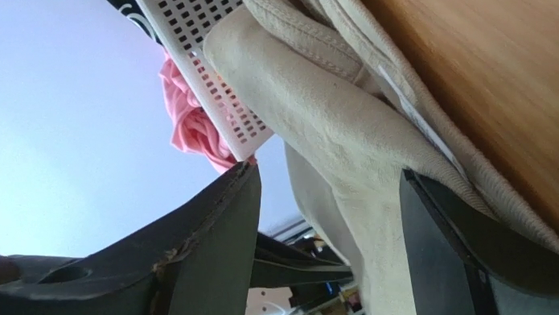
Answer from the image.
(1) Tell me whether the spot at pixel column 427, row 122 is closer to the camera than the shirt at column 306, row 57.
Solution: Yes.
(2) So how far away from us is the spot at pixel column 435, row 14 in this picture?
Solution: 4.0 inches.
(3) Of the two, the spot at pixel column 454, row 265 and the spot at pixel column 154, row 92, which is closest to the camera?
Solution: The spot at pixel column 454, row 265.
